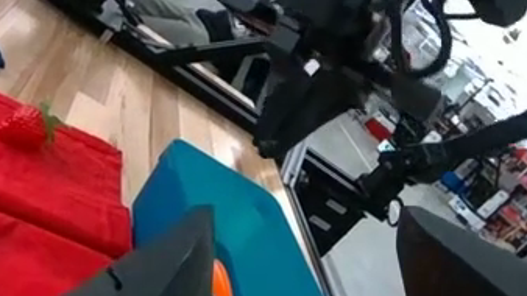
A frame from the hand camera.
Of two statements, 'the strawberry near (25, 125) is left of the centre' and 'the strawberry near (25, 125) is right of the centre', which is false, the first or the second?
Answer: the second
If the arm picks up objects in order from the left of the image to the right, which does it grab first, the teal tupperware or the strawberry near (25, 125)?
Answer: the strawberry
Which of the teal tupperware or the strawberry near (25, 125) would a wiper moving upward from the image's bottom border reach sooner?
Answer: the teal tupperware
